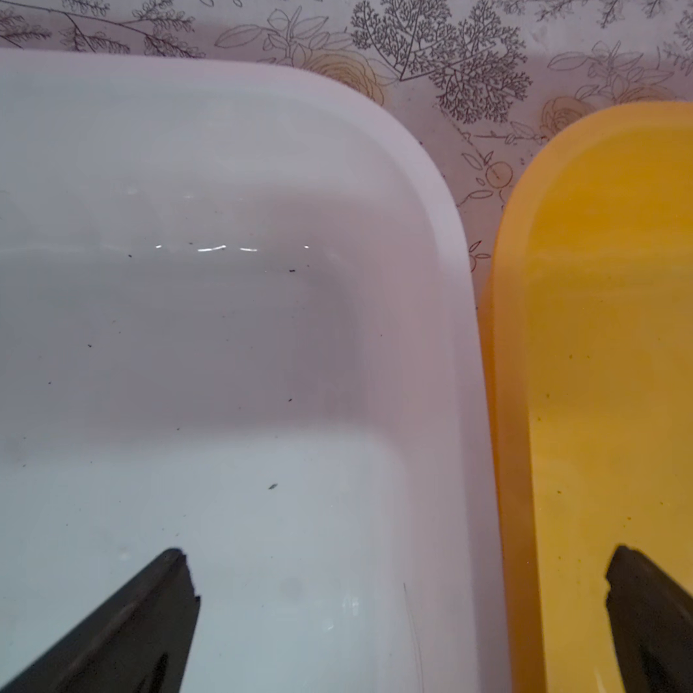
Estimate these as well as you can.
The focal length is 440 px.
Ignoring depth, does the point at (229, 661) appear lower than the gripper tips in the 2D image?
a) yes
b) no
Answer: a) yes
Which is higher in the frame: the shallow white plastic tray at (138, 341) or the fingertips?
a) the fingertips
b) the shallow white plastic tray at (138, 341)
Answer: b) the shallow white plastic tray at (138, 341)
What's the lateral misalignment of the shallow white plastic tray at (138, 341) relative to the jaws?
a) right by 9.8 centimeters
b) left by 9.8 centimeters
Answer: b) left by 9.8 centimeters
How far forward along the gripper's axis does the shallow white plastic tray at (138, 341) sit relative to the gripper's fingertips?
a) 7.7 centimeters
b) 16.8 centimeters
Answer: a) 7.7 centimeters
